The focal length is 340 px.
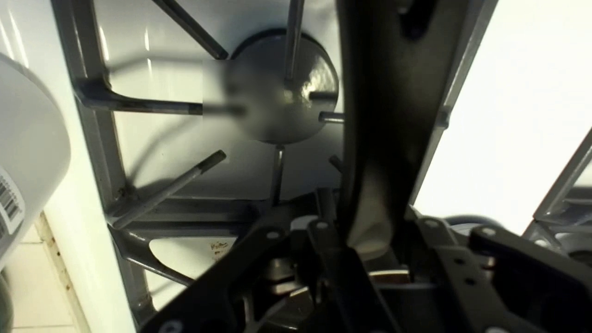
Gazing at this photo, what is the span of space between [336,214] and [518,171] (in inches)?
10.08

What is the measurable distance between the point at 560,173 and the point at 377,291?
0.323 m

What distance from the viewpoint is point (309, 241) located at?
0.388 ft

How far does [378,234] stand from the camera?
0.132 meters

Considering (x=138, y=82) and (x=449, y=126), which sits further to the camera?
(x=449, y=126)

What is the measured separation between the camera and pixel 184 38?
0.722 feet

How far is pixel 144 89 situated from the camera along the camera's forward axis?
23.5 centimetres

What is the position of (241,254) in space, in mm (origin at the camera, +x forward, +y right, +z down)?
(110, -18, 28)

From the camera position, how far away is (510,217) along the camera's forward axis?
1.121 ft

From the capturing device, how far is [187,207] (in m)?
0.290

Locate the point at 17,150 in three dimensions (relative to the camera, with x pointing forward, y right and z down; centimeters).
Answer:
(17.2, -14.2, -1.0)

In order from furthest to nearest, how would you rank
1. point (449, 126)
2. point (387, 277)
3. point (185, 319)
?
point (449, 126)
point (387, 277)
point (185, 319)

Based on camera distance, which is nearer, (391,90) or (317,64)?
(391,90)

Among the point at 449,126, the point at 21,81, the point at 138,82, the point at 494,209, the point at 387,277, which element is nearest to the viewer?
the point at 387,277

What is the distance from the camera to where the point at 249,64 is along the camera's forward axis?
0.224m

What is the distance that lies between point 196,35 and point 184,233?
0.178 metres

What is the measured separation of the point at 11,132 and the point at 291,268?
0.533 ft

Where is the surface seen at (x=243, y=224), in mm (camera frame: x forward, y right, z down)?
(303, -50, 50)

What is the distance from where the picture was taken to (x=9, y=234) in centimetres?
16.3

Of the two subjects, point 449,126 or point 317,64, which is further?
point 449,126

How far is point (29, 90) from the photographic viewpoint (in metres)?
0.197

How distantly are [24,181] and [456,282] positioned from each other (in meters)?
0.202

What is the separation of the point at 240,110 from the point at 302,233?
0.137m
